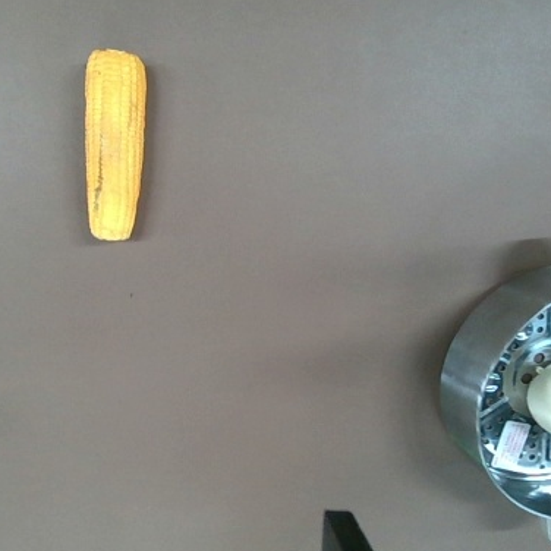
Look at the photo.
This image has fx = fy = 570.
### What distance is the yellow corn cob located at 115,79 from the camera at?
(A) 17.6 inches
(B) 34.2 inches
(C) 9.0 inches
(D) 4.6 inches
A

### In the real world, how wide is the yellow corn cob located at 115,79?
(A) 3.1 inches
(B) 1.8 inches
B

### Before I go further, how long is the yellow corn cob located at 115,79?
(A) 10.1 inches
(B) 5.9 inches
B

